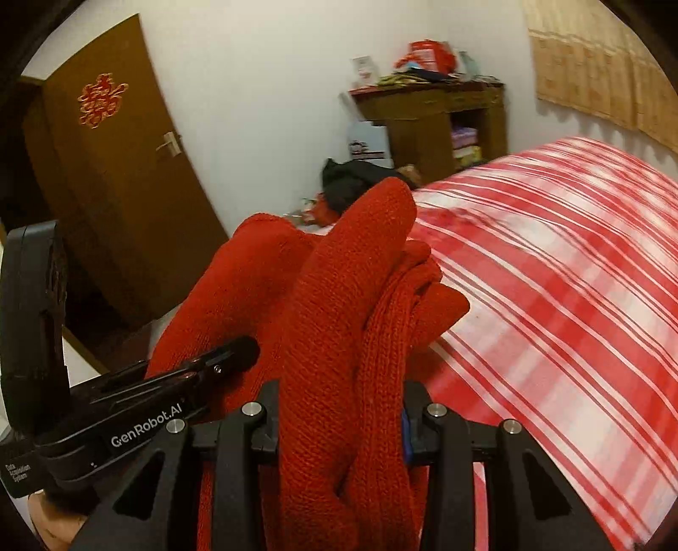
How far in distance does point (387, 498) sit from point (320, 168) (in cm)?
185.5

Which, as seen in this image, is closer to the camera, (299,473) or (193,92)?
(299,473)

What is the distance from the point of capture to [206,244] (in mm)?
1390

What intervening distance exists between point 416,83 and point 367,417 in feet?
5.22

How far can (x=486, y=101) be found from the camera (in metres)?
1.29

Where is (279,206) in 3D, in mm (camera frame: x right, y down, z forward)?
(-422, -584, 1687)

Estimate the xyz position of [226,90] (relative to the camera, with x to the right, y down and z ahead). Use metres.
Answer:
(-0.685, -1.201, 1.097)

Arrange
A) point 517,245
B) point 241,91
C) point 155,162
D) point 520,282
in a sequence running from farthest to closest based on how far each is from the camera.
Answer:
1. point 241,91
2. point 155,162
3. point 517,245
4. point 520,282

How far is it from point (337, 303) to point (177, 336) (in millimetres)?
96

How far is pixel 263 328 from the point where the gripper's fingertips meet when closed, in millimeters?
51

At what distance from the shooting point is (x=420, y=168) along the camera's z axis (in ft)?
4.63

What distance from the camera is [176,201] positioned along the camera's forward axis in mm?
1170

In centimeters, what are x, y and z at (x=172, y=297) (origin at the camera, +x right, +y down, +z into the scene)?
(-109.7, 3.7, 144.0)

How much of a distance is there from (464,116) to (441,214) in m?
1.87

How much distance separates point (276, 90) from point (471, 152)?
1419mm

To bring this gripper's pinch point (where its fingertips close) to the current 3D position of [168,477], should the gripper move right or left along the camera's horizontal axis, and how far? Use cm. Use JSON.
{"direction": "left", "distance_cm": 4.6}

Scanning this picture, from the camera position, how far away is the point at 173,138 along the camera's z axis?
0.98 metres

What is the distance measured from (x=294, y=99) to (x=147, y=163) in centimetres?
97.2

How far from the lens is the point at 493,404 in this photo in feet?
0.46

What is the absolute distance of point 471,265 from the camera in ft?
0.77

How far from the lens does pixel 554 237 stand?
226 millimetres

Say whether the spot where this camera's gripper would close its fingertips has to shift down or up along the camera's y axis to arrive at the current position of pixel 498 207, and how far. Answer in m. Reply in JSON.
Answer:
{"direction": "up", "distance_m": 0.149}

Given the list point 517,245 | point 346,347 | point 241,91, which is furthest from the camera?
point 241,91

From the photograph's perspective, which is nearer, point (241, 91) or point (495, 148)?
point (241, 91)

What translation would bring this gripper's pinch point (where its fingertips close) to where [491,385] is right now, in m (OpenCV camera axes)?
(0.103, 0.028, 0.022)

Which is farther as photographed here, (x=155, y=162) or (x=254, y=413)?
(x=155, y=162)

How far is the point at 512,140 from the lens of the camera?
156.5 centimetres
